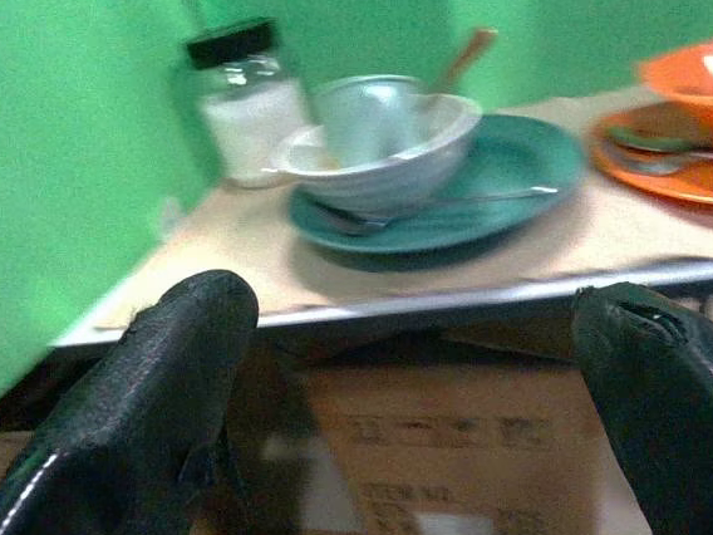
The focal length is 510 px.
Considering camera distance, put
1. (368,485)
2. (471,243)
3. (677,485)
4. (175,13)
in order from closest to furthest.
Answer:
(677,485), (471,243), (175,13), (368,485)

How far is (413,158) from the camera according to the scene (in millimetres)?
320

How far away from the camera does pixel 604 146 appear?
1.262 ft

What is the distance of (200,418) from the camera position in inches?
3.05

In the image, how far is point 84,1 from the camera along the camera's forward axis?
422 millimetres

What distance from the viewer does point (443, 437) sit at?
58.0 cm

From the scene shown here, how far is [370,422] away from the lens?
597 mm

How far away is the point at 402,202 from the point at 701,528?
30.2 cm

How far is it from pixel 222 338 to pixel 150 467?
0.02 m

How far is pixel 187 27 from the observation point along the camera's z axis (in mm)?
528

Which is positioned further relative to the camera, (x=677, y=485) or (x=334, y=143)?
(x=334, y=143)

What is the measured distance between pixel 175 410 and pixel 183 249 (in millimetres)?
400

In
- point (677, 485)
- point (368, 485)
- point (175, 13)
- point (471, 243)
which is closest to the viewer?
point (677, 485)

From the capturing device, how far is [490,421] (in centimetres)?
54.7

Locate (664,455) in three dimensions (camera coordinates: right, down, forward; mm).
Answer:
(43, 26, 70)

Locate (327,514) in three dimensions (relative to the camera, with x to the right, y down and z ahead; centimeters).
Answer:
(-4.9, 42.0, 87.2)

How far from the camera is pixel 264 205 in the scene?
484 millimetres

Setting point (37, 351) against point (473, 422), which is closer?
point (37, 351)

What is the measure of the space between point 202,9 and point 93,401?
570 mm

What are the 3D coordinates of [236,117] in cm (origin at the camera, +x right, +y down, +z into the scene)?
(-11.5, -14.4, 49.1)

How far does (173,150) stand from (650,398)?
0.49m

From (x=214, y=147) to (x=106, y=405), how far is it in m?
0.52
